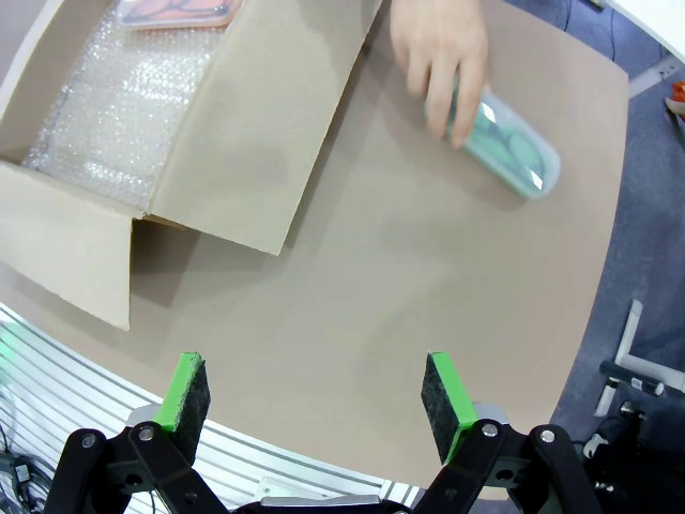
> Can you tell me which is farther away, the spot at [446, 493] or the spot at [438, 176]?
the spot at [438, 176]
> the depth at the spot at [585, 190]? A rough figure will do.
39 cm
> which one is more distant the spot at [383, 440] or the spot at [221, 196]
the spot at [383, 440]
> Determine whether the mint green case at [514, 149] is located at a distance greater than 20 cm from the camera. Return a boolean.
true
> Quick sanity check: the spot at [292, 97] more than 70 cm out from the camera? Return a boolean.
false
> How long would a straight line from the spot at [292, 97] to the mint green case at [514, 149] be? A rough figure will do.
22 cm
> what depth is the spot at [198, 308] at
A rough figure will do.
38 cm
